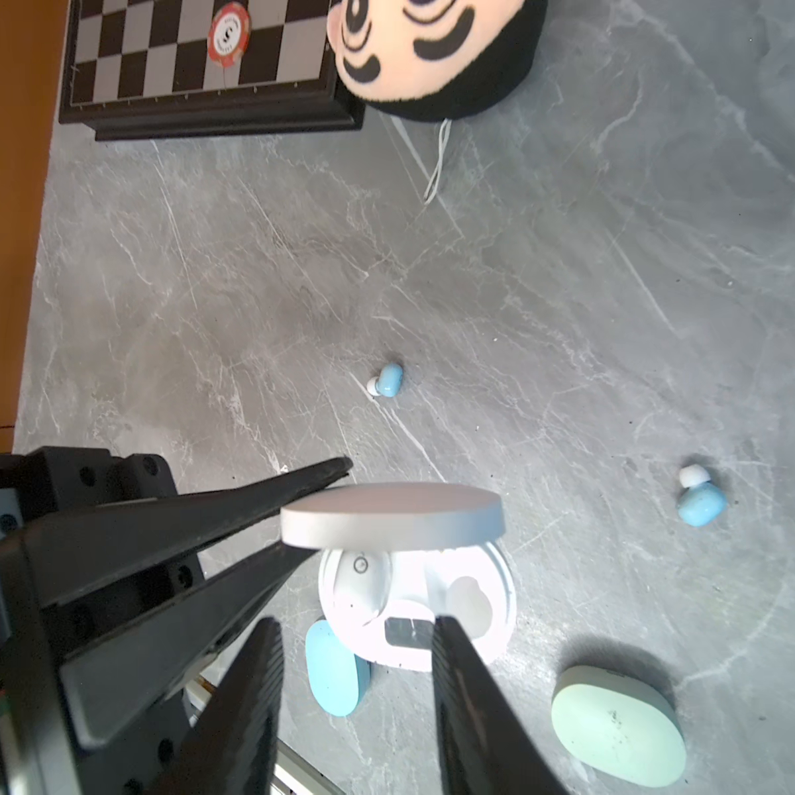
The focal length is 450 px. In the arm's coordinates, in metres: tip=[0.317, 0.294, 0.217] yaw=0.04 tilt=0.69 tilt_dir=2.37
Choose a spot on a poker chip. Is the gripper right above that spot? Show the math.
Poker chip: pixel (229, 34)
Spot straight below the gripper: (414, 577)
Error right in the image ≈ -0.187 m
Error up in the image ≈ 0.292 m
Image right, in the arm's axes = (cos(yaw), sin(yaw)) = (cos(0.04), sin(0.04)) = (0.999, 0.040)
Image up, in the arm's axes = (-sin(yaw), cos(yaw)) = (-0.040, 0.999)
Move = error right × image right + error up × image up = -0.187 × (0.999, 0.040) + 0.292 × (-0.040, 0.999) = (-0.198, 0.284) m
Target = tip + move = (0.317, 0.294) + (-0.198, 0.284) = (0.119, 0.578) m
Distance to move = √((-0.198)² + 0.284²) = 0.346 m
Lined up (within 0.02 m)? 0.346 ≥ 0.02, so no
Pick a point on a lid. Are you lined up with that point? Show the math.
Lid: pixel (393, 524)
Spot straight below the gripper: (414, 577)
Error right in the image ≈ 0.005 m (measured in the arm's xy plane; from this camera angle, the point appears left of the landing spot)
Error up in the image ≈ 0.021 m
Image right, in the arm's axes = (cos(yaw), sin(yaw)) = (cos(0.04), sin(0.04)) = (0.999, 0.040)
Image up, in the arm's axes = (-sin(yaw), cos(yaw)) = (-0.040, 0.999)
Move = error right × image right + error up × image up = 0.005 × (0.999, 0.040) + 0.021 × (-0.040, 0.999) = (0.004, 0.021) m
Target = tip + move = (0.317, 0.294) + (0.004, 0.021) = (0.321, 0.315) m
Distance to move = √(0.004² + 0.021²) = 0.021 m
Lined up (within 0.02 m)? 0.021 ≥ 0.02, so no
